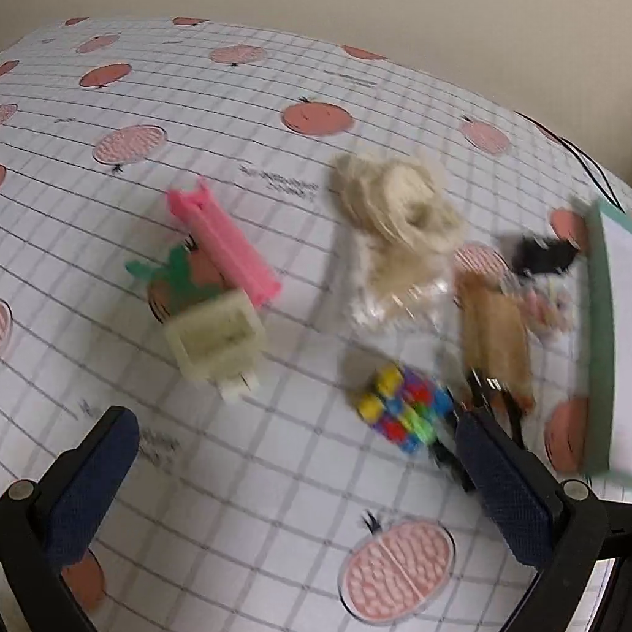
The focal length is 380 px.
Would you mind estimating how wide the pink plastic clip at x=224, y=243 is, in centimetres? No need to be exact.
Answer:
3 centimetres
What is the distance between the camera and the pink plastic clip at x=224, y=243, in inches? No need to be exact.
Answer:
9 inches
